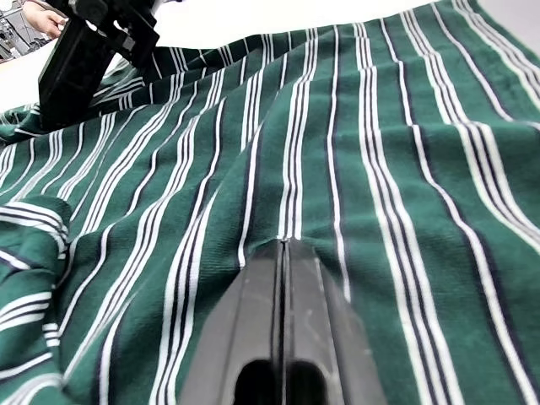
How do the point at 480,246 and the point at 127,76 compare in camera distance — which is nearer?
the point at 480,246

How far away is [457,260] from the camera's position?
3.07 inches

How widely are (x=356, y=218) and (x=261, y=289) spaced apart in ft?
0.162

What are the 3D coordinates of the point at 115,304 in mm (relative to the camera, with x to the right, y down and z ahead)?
(-62, 32, 99)

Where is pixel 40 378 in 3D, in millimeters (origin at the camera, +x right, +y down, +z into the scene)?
(-77, 51, 81)

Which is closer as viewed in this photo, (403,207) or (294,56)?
(403,207)

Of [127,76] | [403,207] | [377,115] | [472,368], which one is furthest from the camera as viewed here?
[127,76]

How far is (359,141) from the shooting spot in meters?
0.121

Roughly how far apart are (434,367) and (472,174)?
70mm

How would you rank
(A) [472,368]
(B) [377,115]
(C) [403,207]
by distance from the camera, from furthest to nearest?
1. (B) [377,115]
2. (C) [403,207]
3. (A) [472,368]

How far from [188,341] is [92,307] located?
1.86 inches

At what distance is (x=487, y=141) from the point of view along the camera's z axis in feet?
0.314

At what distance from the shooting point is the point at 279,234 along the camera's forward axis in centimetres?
9.9

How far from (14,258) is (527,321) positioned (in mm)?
174

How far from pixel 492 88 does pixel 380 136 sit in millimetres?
63

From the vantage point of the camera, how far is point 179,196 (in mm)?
122

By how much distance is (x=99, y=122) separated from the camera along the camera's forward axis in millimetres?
196

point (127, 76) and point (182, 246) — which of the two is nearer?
point (182, 246)

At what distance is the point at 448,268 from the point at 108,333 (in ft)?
0.355

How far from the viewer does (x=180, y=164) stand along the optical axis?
0.142 meters

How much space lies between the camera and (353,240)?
0.090 m

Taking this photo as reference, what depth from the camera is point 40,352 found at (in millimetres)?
88

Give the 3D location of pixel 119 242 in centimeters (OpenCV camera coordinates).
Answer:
(-6.8, 1.0, 11.2)
